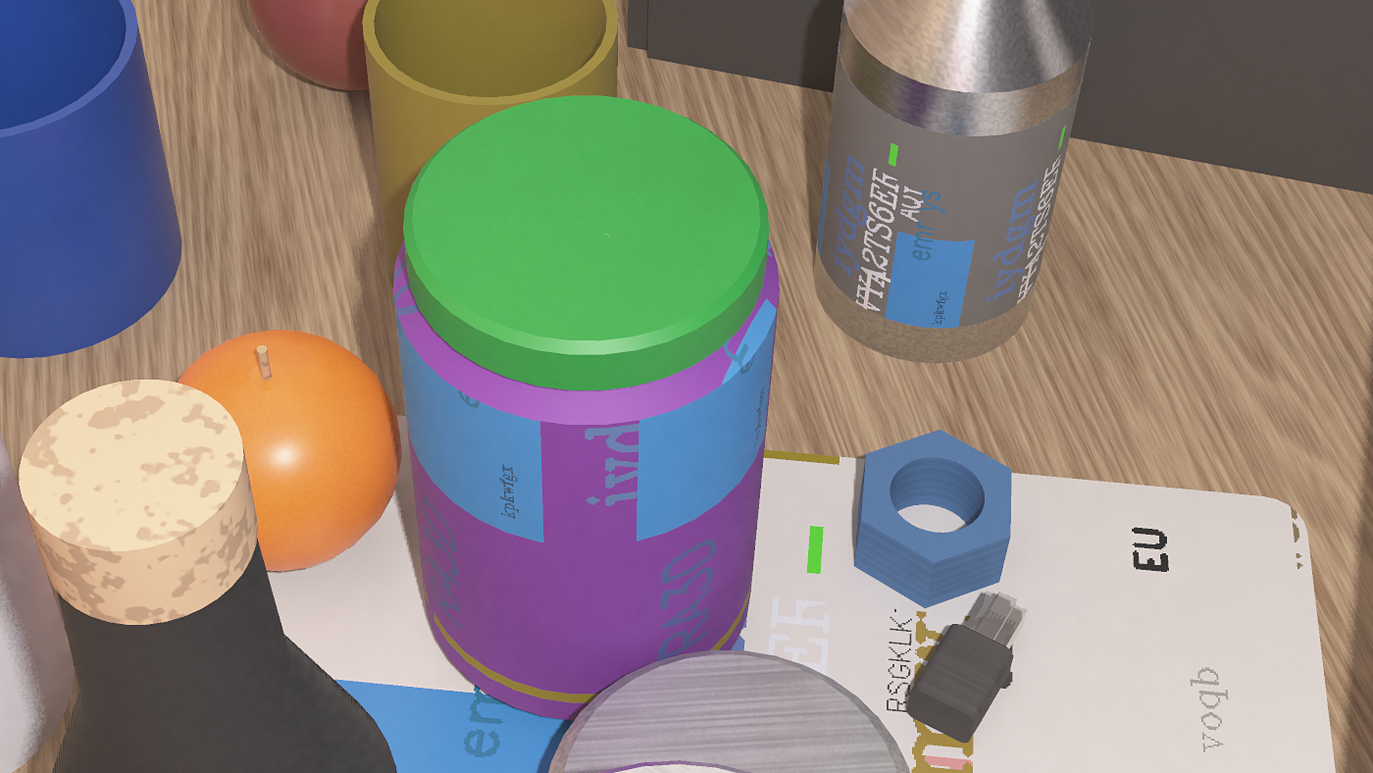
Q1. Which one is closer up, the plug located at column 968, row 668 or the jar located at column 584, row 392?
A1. the jar

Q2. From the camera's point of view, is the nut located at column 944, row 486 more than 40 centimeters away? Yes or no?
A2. yes

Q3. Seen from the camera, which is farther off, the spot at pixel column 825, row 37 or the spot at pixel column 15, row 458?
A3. the spot at pixel column 825, row 37

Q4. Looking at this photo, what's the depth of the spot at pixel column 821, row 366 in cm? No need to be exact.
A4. 62 centimeters

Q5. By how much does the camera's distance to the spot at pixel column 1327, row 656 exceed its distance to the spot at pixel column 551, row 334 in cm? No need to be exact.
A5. 12 centimeters

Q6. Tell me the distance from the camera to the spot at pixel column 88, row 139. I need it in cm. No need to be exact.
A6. 57 centimeters

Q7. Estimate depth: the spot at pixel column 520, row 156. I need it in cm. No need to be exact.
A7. 47 centimeters

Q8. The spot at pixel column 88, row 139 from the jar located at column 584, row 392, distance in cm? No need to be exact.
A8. 19 centimeters

